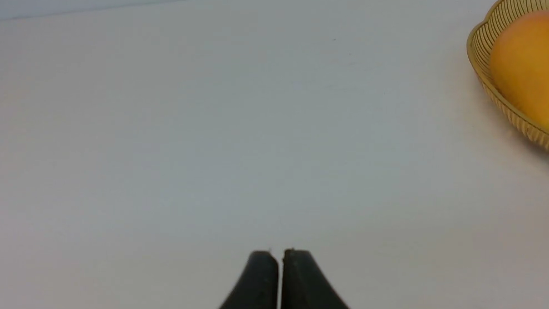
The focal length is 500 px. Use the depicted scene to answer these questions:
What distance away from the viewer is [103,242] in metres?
0.315

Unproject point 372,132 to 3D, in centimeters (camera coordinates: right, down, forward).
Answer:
(7.2, -1.6, 37.1)

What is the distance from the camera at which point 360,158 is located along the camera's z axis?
0.351 meters

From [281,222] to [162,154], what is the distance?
0.380ft

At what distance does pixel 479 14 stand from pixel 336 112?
20.4 centimetres

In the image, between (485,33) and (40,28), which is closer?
(485,33)

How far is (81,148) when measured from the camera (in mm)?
391

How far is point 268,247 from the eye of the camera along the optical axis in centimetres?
29.9

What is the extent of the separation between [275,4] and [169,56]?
14.0 centimetres

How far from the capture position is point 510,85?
0.354 metres

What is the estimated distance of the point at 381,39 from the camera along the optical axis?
0.474m

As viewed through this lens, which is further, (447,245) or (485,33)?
(485,33)

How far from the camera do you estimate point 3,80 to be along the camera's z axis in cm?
48.7

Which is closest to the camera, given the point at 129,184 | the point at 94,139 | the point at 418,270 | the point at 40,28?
the point at 418,270

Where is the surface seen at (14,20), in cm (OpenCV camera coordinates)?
(-30.6, -15.8, 59.6)

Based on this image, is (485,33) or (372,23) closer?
(485,33)

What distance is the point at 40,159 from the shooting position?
0.385 m

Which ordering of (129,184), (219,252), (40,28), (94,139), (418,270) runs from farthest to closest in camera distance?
(40,28), (94,139), (129,184), (219,252), (418,270)

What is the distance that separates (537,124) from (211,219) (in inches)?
8.19

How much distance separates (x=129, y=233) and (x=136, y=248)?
0.046 ft

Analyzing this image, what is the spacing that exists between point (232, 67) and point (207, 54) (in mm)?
38

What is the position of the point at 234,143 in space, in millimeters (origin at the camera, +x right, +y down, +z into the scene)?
(-30, -9, 378)

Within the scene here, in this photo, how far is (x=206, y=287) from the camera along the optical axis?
281 mm
